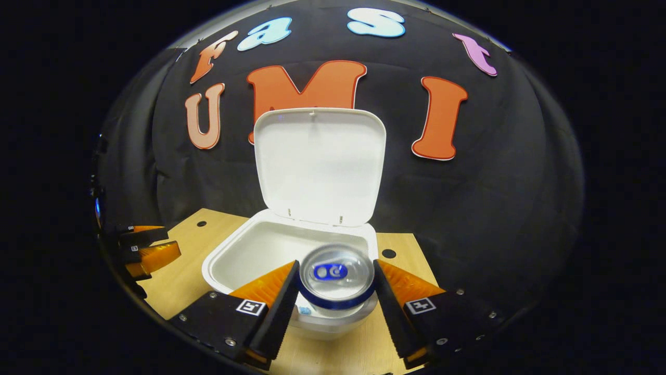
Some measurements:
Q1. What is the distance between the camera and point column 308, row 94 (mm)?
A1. 394 millimeters

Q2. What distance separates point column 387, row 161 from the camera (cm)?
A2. 48.8 centimeters

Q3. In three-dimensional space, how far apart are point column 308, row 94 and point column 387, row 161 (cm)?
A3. 33.0 centimeters

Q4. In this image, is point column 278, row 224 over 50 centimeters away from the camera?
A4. no

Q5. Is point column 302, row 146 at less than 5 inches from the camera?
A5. no

